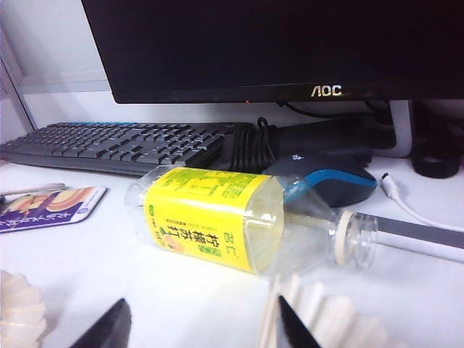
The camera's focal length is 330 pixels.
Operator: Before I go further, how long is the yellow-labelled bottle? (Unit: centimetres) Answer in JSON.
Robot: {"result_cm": 17.4}
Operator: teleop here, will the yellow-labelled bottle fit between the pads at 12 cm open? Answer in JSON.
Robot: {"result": true}
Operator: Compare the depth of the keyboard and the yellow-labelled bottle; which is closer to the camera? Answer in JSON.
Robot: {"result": "yellow-labelled bottle"}
